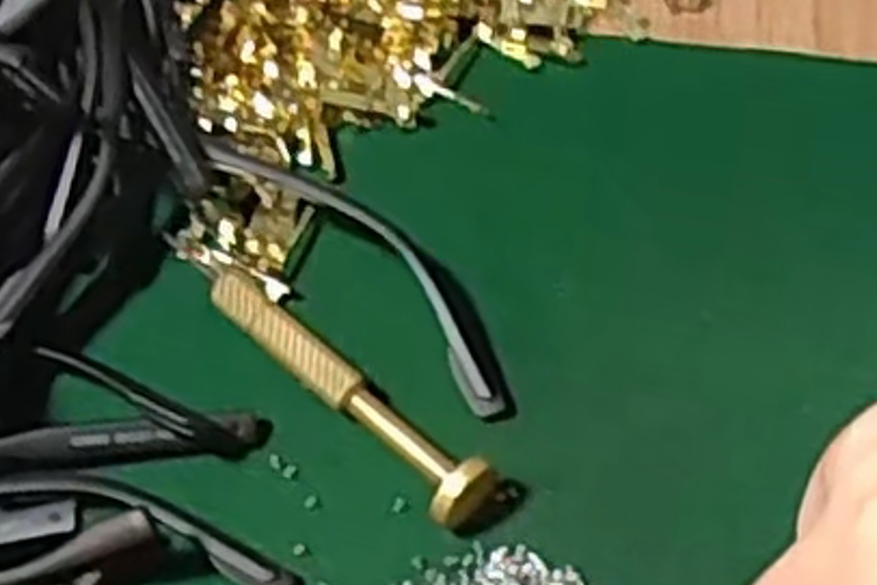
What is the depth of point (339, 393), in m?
0.278
